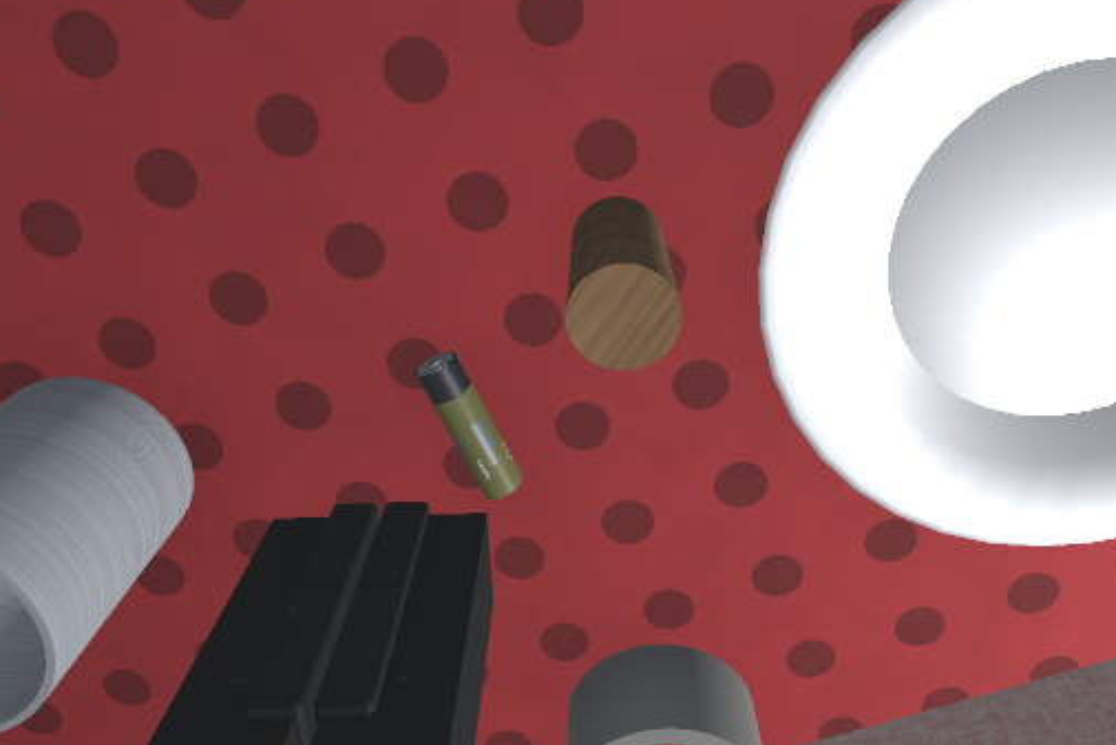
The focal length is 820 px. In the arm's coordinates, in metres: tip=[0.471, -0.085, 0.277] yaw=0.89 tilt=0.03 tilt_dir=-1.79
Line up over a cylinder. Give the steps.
Cylinder: pixel (622, 286)
Going straight down, the gripper lands at: (524, 168)
Gap right in the image: about 0.035 m
Gap up in the image: about -0.019 m
Image right, in the arm's axes = (cos(yaw), sin(yaw)) = (cos(0.89), sin(0.89)) = (0.629, 0.777)
Image up, in the arm's axes = (-sin(yaw), cos(yaw)) = (-0.777, 0.629)
Move = gap right * image right + gap up * image up = 0.035 * (0.629, 0.777) + (-0.019) * (-0.777, 0.629) = (0.037, 0.015) m
Goal = tip + move = (0.471, -0.085) + (0.037, 0.015) = (0.508, -0.070) m
Distance to move = sqrt(0.037^2 + 0.015^2) = 0.040 m
Lined up to begin with (within 0.02 m)? 0.040 >= 0.02, so no
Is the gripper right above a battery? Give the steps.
Battery: pixel (469, 425)
Going straight down, the gripper lands at: (524, 168)
Gap right in the image: about -0.026 m
Gap up in the image: about -0.103 m
Image right, in the arm's axes = (cos(yaw), sin(yaw)) = (cos(0.89), sin(0.89)) = (0.629, 0.777)
Image up, in the arm's axes = (-sin(yaw), cos(yaw)) = (-0.777, 0.629)
Move = gap right * image right + gap up * image up = -0.026 * (0.629, 0.777) + (-0.103) * (-0.777, 0.629) = (0.064, -0.085) m
Goal = tip + move = (0.471, -0.085) + (0.064, -0.085) = (0.535, -0.170) m
Distance to move = sqrt(0.064^2 + (-0.085)^2) = 0.106 m
Lined up (within 0.02 m)? 0.106 >= 0.02, so no
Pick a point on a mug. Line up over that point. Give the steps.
Mug: pixel (40, 527)
Going straight down, the gripper lands at: (524, 168)
Gap right in the image: about -0.165 m
Gap up in the image: about -0.104 m
Image right, in the arm's axes = (cos(yaw), sin(yaw)) = (cos(0.89), sin(0.89)) = (0.629, 0.777)
Image up, in the arm's axes = (-sin(yaw), cos(yaw)) = (-0.777, 0.629)
Move = gap right * image right + gap up * image up = -0.165 * (0.629, 0.777) + (-0.104) * (-0.777, 0.629) = (-0.023, -0.194) m
Goal = tip + move = (0.471, -0.085) + (-0.023, -0.194) = (0.448, -0.279) m
Distance to move = sqrt((-0.023)^2 + (-0.194)^2) = 0.195 m
Lined up to begin with (within 0.02 m)? 0.195 >= 0.02, so no
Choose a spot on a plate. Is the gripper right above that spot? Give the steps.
Plate: pixel (1053, 228)
Going straight down, the gripper lands at: (524, 168)
Gap right in the image: about 0.205 m
Gap up in the image: about -0.027 m
Image right, in the arm's axes = (cos(yaw), sin(yaw)) = (cos(0.89), sin(0.89)) = (0.629, 0.777)
Image up, in the arm's axes = (-sin(yaw), cos(yaw)) = (-0.777, 0.629)
Move = gap right * image right + gap up * image up = 0.205 * (0.629, 0.777) + (-0.027) * (-0.777, 0.629) = (0.150, 0.142) m
Goal = tip + move = (0.471, -0.085) + (0.150, 0.142) = (0.621, 0.057) m
Distance to move = sqrt(0.150^2 + 0.142^2) = 0.207 m
Lined up (within 0.02 m)? 0.207 >= 0.02, so no
